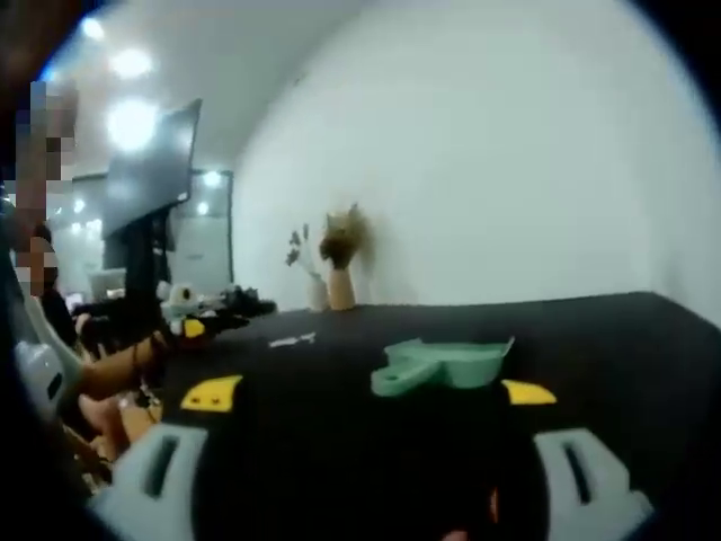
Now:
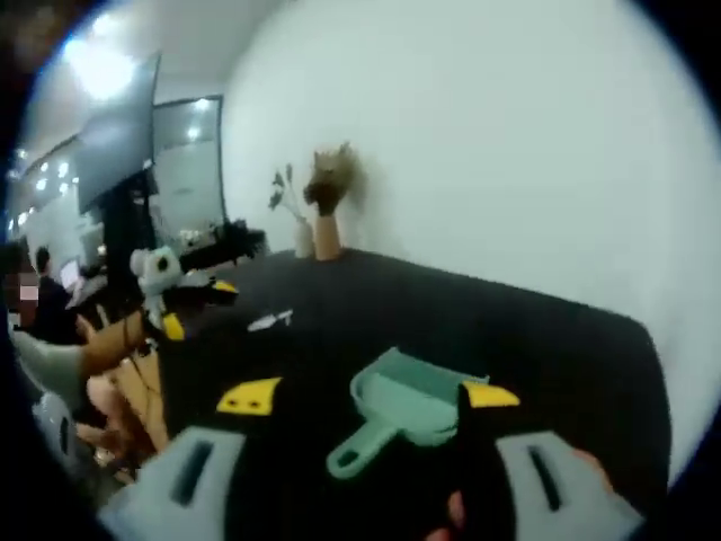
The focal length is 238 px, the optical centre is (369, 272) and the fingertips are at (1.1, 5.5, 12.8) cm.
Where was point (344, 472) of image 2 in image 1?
[387, 389]
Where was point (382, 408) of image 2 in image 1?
[418, 356]
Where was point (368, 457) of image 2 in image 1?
[411, 380]
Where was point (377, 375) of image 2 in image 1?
[407, 347]
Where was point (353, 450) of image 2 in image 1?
[393, 375]
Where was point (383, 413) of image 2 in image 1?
[420, 358]
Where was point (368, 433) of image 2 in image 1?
[408, 365]
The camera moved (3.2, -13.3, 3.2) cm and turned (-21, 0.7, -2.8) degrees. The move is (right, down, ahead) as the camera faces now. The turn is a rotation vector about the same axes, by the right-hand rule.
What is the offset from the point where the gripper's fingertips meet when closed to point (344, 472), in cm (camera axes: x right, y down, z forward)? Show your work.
Match in image 1: (387, 389)
Lens distortion: too large to triangulate
Estimated depth: about 13.4 cm
Right of the camera: about -2.0 cm
Down from the camera: about 15.6 cm
Offset = (right, down, depth) - fingertips = (-2.0, 15.6, 13.4) - (1.1, 5.5, 12.8) = (-3.1, 10.1, 0.6) cm
Is that point where the fingertips would close? no
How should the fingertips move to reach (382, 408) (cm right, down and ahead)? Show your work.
Match in image 1: (418, 356)
Lens distortion: too large to triangulate
Estimated depth: about 20.9 cm
Right of the camera: about 1.3 cm
Down from the camera: about 13.6 cm
Offset = (right, down, depth) - fingertips = (1.3, 13.6, 20.9) - (1.1, 5.5, 12.8) = (0.2, 8.1, 8.1) cm
Is that point where the fingertips would close? no
